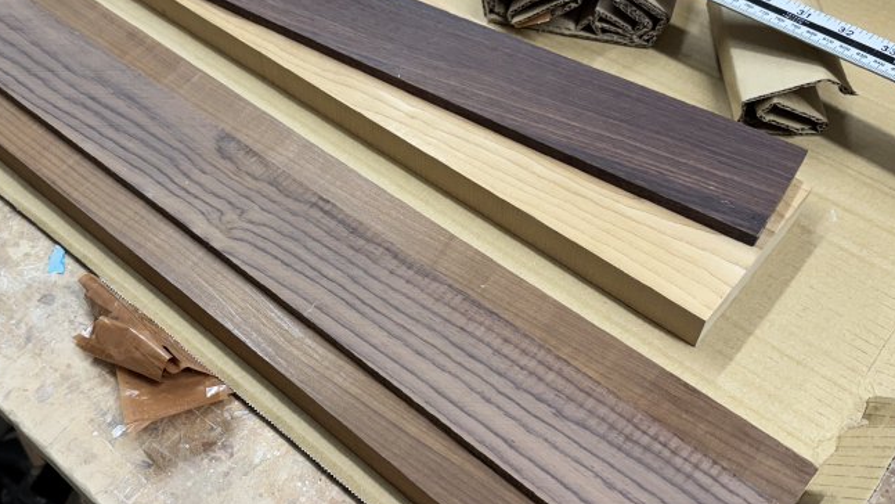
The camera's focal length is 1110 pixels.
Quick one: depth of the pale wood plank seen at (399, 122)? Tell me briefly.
The depth is 28.6 inches.

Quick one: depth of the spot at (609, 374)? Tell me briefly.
The depth is 24.6 inches.

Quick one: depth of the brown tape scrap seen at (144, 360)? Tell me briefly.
The depth is 25.4 inches.

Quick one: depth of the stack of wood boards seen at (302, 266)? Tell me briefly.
The depth is 26.0 inches.

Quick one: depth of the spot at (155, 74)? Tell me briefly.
The depth is 30.4 inches.

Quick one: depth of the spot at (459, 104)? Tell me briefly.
The depth is 28.3 inches.

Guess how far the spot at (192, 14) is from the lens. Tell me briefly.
The spot at (192, 14) sits about 31.7 inches away.

